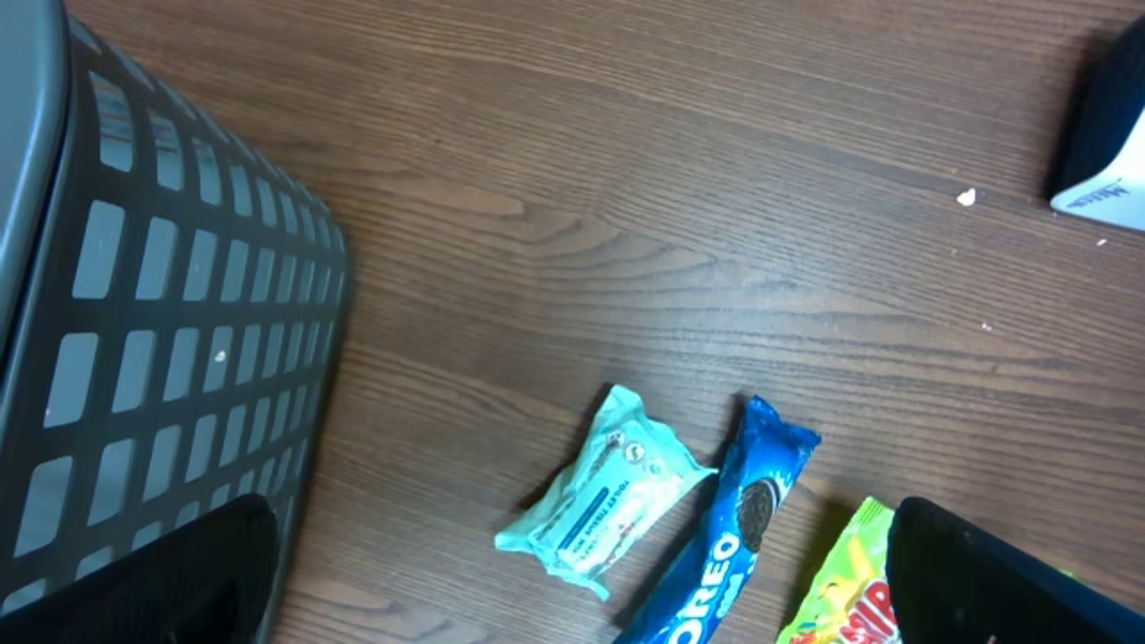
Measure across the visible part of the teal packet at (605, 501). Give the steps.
True size ≈ 11.6 cm
Edges: (550, 573), (666, 425)
Size in pixels = √((666 − 550)² + (573 − 425)²) = 188 px
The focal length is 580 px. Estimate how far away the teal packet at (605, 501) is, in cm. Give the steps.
Depth = focal length × true size ÷ size in pixels = 580 × 11.6 ÷ 188 = 35.8 cm
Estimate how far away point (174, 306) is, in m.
0.20
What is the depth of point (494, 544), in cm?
39.5
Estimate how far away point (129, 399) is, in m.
0.19
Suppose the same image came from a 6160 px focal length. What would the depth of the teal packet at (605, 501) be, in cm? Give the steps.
Depth = focal length × true size ÷ size in pixels = 6160 × 11.6 ÷ 188 = 380.1 cm
